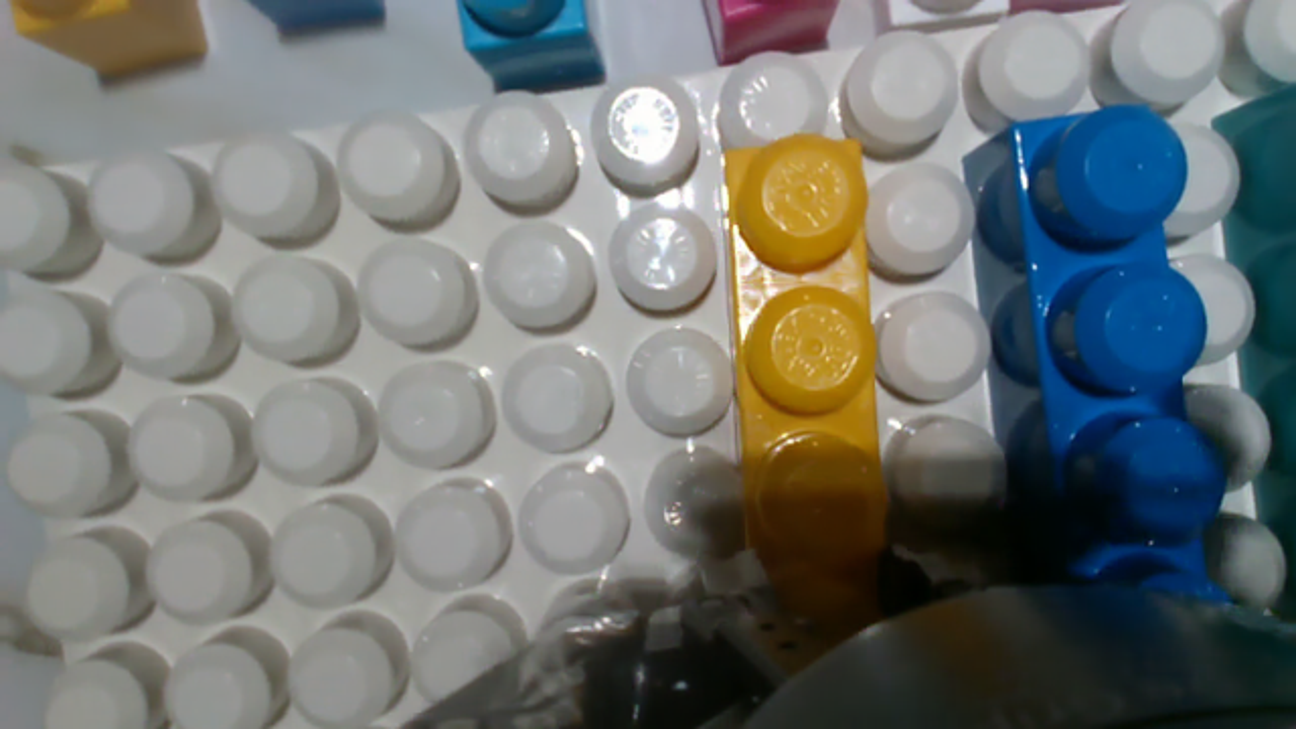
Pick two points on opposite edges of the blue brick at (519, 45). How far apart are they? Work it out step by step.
Real size ≈ 3.3 cm
Edge pixels: (466, 45), (596, 45)
Apparent size = 596 − 466 = 130 px
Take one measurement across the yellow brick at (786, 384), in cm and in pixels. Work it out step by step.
Real size ≈ 2.8 cm
Edge pixels: (737, 388), (874, 379)
Apparent size = √((874 − 737)² + (388 − 379)²) = 137 px
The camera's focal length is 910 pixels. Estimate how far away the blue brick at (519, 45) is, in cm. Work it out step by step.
Depth = focal length × real size ÷ apparent size = 910 × 3.3 ÷ 130 = 23.1 cm
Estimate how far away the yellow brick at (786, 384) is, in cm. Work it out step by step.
Depth = focal length × real size ÷ apparent size = 910 × 2.8 ÷ 137 = 18.6 cm
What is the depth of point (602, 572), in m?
0.237
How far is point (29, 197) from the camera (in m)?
0.228
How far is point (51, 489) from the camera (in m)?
0.230
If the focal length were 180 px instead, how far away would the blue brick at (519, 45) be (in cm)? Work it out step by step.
Depth = focal length × real size ÷ apparent size = 180 × 3.3 ÷ 130 = 4.6 cm
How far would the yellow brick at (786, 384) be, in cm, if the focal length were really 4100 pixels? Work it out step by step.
Depth = focal length × real size ÷ apparent size = 4100 × 2.8 ÷ 137 = 83.8 cm
